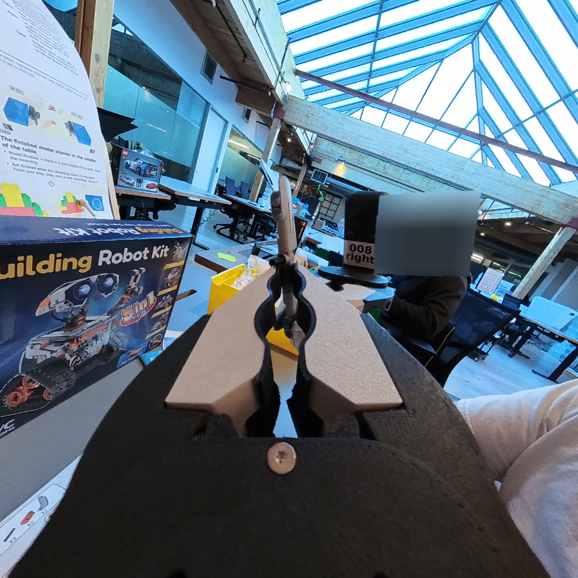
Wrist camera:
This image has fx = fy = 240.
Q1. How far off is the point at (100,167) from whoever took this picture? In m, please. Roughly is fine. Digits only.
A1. 0.39

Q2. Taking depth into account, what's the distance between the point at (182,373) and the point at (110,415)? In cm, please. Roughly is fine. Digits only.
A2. 2

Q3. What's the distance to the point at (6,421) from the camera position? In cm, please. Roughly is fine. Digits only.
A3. 25

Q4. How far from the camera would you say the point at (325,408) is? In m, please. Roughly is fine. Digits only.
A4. 0.07

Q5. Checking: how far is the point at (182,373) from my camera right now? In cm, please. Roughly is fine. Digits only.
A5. 7

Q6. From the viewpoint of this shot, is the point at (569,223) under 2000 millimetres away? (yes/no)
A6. No

